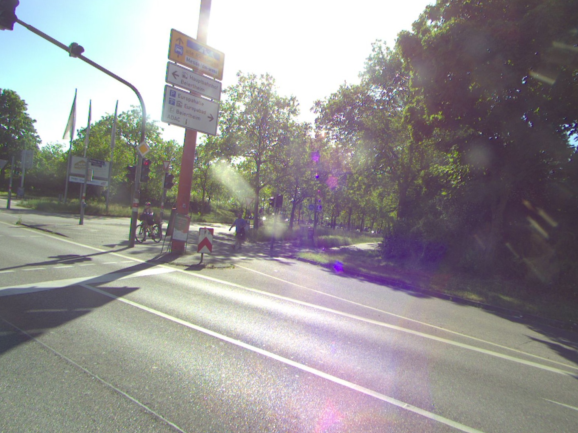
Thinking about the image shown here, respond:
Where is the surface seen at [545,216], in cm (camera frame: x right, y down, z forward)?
(1089, 0, 1565)

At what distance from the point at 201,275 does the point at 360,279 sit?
228 inches

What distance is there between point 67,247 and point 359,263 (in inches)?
431

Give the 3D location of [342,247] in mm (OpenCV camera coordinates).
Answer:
(3802, 2118, 27029)

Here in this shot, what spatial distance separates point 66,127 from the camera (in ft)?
114

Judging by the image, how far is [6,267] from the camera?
803 cm

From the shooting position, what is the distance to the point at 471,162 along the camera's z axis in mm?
12088

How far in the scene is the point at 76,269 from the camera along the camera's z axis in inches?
345

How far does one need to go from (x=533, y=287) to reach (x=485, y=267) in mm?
1919

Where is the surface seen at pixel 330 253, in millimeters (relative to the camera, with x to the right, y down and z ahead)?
(2313, 1968, 21116)

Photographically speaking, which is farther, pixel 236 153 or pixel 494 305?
pixel 236 153

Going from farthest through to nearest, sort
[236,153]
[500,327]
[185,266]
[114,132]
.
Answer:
[114,132], [236,153], [185,266], [500,327]

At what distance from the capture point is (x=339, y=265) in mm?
15444

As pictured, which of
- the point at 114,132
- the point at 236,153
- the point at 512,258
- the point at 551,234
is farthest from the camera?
the point at 114,132

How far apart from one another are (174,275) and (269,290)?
2.35 meters

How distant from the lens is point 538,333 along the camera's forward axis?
7.77 metres

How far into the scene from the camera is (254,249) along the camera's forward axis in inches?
834

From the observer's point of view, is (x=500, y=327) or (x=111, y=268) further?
(x=111, y=268)

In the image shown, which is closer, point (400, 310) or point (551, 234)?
point (400, 310)

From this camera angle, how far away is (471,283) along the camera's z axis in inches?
491

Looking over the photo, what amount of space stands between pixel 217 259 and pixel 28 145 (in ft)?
180

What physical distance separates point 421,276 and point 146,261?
939cm

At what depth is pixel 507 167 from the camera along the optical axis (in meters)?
11.0
